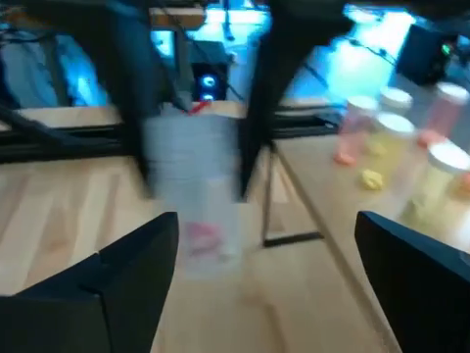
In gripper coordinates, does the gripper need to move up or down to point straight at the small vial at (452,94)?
up

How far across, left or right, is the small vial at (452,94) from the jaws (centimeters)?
right 18.4

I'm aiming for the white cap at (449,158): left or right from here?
right

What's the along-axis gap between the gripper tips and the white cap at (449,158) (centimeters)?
10.1

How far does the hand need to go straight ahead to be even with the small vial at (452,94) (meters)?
0.206

